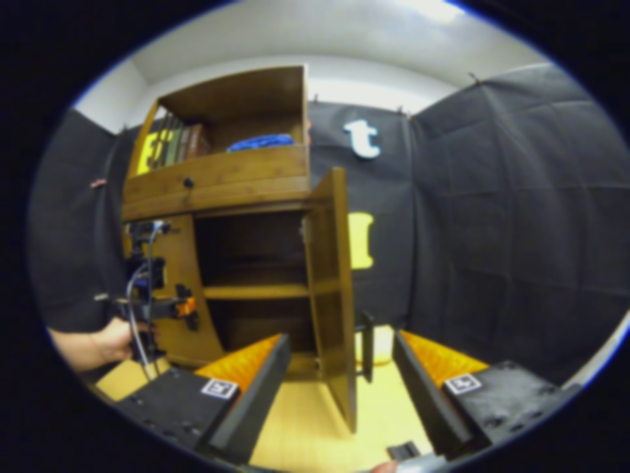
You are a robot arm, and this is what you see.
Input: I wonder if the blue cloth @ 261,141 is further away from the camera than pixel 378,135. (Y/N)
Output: N
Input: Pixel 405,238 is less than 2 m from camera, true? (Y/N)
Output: Y
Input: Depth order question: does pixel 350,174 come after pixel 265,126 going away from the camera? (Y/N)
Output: Y
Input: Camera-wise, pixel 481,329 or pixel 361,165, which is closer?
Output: pixel 481,329
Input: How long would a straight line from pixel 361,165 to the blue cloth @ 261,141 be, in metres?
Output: 0.705 m
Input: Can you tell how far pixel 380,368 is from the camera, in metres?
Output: 0.559 m
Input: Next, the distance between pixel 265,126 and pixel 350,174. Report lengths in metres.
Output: 0.536 m
